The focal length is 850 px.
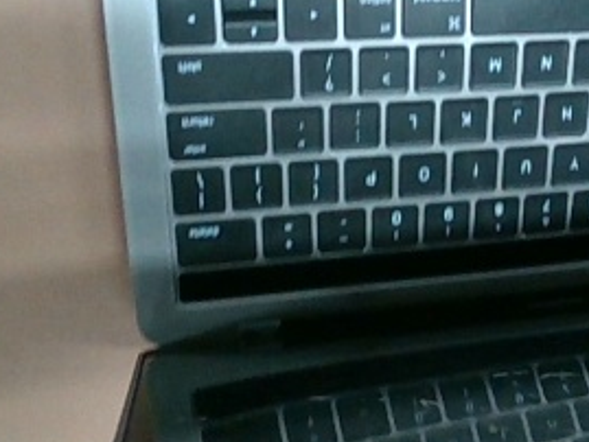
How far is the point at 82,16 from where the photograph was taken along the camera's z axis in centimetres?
26.0

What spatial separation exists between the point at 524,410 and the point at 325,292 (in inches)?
3.43

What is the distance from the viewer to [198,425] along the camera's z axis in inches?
9.39

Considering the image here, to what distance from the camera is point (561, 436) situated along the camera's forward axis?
0.743 feet

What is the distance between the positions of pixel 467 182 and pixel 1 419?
18.3 cm

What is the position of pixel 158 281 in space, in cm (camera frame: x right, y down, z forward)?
(-4.5, 2.0, 29.0)

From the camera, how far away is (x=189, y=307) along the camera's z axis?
0.296 metres

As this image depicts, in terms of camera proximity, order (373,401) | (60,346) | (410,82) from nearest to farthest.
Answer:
1. (373,401)
2. (410,82)
3. (60,346)

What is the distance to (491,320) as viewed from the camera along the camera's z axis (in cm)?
30.6

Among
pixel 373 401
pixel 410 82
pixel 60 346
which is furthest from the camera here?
pixel 60 346

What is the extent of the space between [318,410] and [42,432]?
0.383 ft

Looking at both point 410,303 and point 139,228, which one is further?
point 410,303

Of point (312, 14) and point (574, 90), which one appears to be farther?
point (574, 90)

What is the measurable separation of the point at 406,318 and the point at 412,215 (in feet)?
0.130

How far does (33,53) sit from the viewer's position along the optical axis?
0.262 metres

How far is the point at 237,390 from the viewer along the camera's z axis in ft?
0.857

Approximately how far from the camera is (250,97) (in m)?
0.271

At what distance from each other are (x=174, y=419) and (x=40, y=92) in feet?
0.353

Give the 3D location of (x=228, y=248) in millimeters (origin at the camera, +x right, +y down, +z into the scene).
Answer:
(-22, 9, 290)

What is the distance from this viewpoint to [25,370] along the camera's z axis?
0.301 metres

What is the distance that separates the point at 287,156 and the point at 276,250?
34 mm

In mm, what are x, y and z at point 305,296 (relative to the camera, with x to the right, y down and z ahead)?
(4, 27, 302)

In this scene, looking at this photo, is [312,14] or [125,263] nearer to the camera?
[312,14]
